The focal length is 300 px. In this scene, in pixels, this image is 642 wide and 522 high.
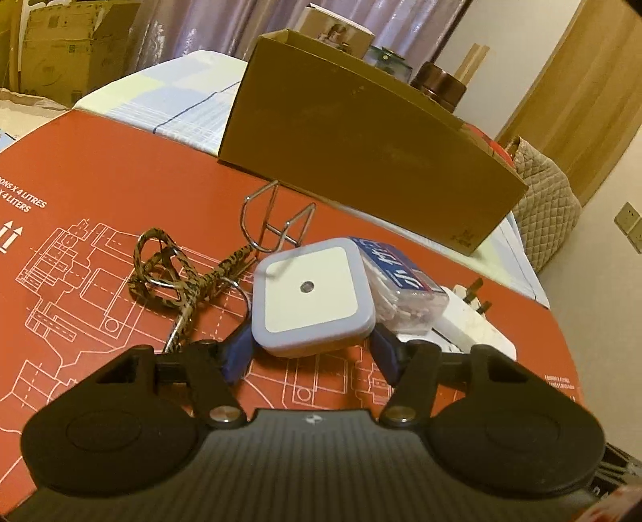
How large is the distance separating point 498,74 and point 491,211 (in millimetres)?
719

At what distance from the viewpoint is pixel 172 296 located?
0.16 metres

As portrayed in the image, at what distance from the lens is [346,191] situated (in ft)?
0.99

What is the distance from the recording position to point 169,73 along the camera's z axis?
1.252 ft

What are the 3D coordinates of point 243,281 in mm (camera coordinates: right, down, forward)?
(-46, 17, 194)

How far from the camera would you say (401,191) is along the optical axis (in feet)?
0.98

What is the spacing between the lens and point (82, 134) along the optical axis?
0.22m

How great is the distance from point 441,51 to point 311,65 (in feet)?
4.39

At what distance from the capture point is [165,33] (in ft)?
3.59

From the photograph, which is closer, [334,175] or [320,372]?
[320,372]

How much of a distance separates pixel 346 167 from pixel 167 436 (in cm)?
27.0

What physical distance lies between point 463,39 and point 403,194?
3.886 feet

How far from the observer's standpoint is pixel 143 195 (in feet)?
0.67

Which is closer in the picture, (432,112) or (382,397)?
(382,397)

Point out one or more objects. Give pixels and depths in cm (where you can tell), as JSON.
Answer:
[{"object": "wire stand", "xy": [269, 229]}, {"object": "red board", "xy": [100, 193], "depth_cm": 18.5}, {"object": "leopard-print cord", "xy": [173, 277]}, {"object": "open cardboard box", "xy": [360, 148], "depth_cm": 26.6}]

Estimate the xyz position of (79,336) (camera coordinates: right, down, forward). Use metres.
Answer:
(-0.123, 0.043, 0.117)

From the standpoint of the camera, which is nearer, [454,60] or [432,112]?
[432,112]

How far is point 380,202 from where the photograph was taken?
0.31 meters
